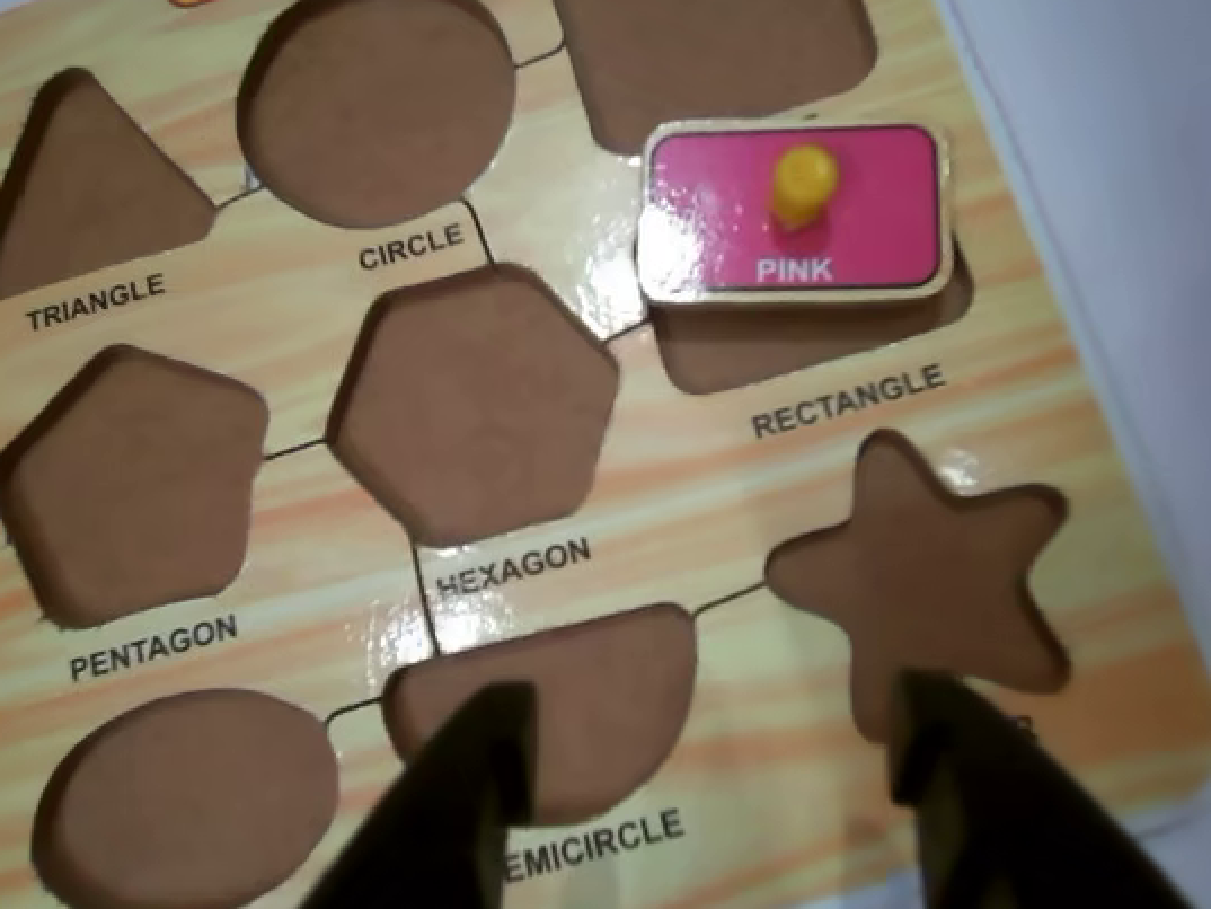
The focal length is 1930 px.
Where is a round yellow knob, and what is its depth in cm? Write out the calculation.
Pixel: (799, 213)
Opposite edges: (772, 187), (835, 187)
Span in pixels = 835 - 772 = 63 px
Physical span: about 1.4 cm
Depth = focal length * physical span / span in pixels = 1930 * 1.4 / 63 = 42.9 cm
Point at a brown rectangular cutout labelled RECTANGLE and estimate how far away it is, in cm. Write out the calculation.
Pixel: (812, 348)
Opposite edges: (662, 354), (971, 301)
Span in pixels = sqrt((971 - 662)^2 + (354 - 301)^2) = 314 px
Physical span: about 7.1 cm
Depth = focal length * physical span / span in pixels = 1930 * 7.1 / 314 = 43.6 cm
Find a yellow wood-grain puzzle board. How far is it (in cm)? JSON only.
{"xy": [305, 395], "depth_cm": 45.8}
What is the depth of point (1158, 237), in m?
0.44
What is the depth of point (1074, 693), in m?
0.41
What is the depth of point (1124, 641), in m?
0.41
